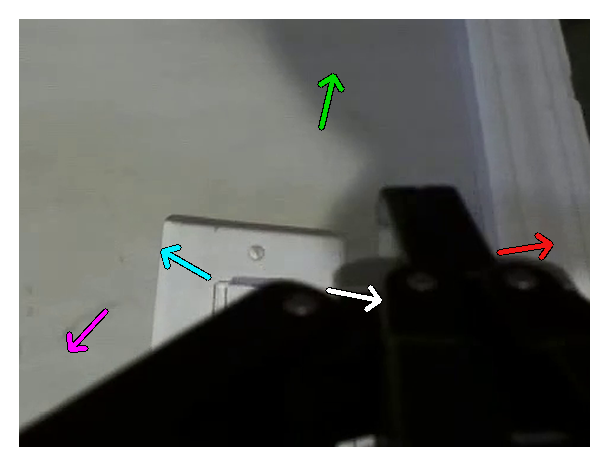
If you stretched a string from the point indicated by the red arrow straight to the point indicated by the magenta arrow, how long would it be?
Approximately 21.1cm

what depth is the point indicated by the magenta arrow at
Approximately 34.0cm

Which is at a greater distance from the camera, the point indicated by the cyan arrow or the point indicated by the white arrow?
The point indicated by the cyan arrow

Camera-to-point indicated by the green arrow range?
Approximately 42.7cm

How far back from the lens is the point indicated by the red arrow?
Approximately 39.1cm

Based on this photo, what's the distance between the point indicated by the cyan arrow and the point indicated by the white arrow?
Approximately 24.8cm

